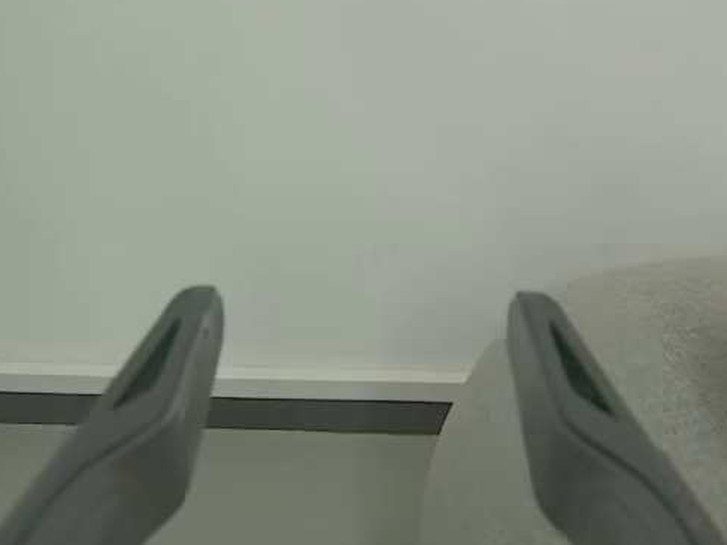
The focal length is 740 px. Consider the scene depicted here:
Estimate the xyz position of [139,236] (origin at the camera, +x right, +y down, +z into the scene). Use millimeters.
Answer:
(-175, -28, 574)

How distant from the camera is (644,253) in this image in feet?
1.92

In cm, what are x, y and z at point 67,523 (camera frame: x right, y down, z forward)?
(-2.9, 2.4, 7.2)

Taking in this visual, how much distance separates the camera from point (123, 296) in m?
0.60

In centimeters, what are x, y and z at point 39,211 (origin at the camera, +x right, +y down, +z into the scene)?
(-24.7, -4.7, 56.0)

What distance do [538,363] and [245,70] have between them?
0.45 meters

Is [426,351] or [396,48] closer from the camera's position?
[396,48]

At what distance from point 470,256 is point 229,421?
26.9 cm

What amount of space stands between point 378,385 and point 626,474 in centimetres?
57.1

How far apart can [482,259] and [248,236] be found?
18.7cm

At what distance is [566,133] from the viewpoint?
0.53m

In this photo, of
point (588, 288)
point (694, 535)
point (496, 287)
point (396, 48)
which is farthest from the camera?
point (496, 287)

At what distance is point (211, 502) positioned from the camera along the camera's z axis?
0.61 meters

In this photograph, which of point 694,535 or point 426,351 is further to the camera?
point 426,351

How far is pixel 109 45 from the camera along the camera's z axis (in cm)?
49.4

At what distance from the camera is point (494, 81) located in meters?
0.51

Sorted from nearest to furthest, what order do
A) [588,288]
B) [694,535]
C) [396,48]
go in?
[694,535], [588,288], [396,48]

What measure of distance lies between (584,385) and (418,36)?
436 mm

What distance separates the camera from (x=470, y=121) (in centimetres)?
52.6

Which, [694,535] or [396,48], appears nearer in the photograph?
[694,535]

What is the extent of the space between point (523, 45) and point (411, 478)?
1.222 feet

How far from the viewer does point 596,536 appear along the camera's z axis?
7.8 cm

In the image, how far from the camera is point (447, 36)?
492 millimetres
